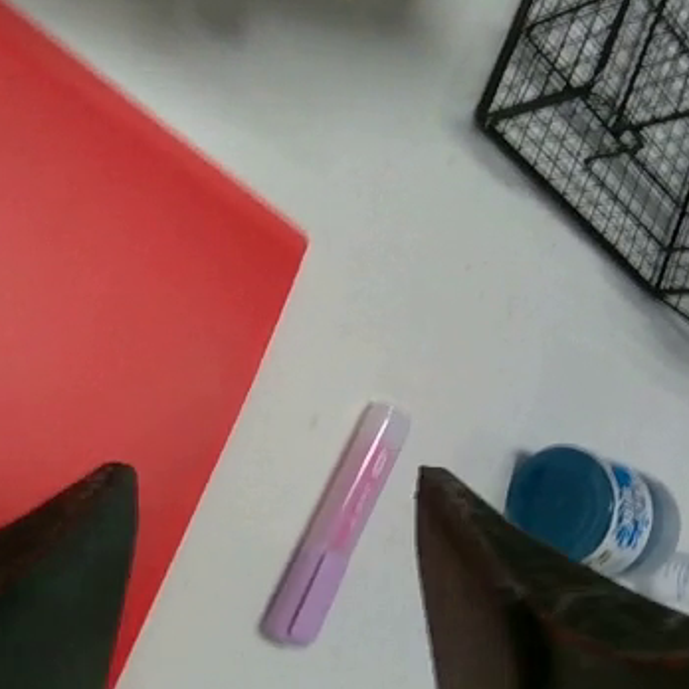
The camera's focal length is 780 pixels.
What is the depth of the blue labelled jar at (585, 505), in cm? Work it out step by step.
True span ≈ 9.3 cm
Edges: (513, 472), (675, 547)
Apparent span = sqrt((675 - 513)^2 + (547 - 472)^2) = 179 px
Distance from the camera = focal length * true span / apparent span = 780 * 9.3 / 179 = 40.5 cm
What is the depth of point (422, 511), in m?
0.13
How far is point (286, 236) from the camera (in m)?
0.34
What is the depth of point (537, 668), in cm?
7.0
